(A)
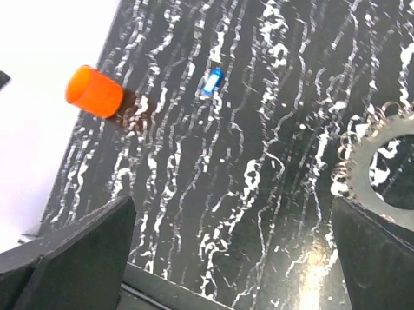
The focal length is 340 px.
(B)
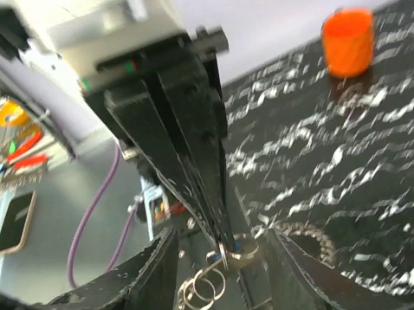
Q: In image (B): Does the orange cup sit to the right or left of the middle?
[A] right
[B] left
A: A
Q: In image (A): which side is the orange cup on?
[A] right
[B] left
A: B
